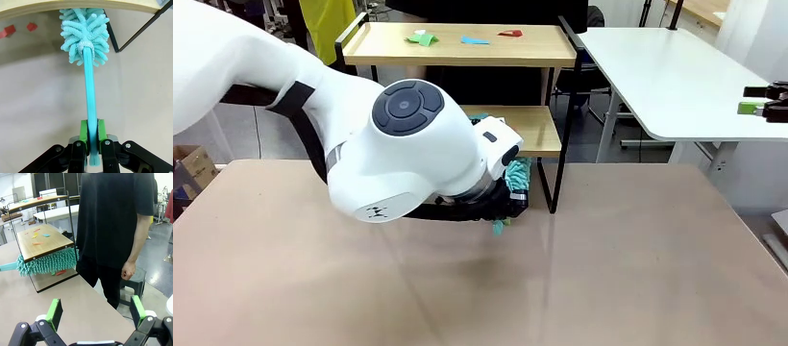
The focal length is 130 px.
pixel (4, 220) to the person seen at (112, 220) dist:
2.25 metres
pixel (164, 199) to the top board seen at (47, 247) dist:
4.79 metres
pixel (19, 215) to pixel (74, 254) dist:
2.08 metres
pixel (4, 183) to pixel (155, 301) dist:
6.74 metres
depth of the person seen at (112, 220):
0.56 metres
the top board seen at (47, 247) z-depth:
0.49 metres
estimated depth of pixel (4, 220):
1.99 metres
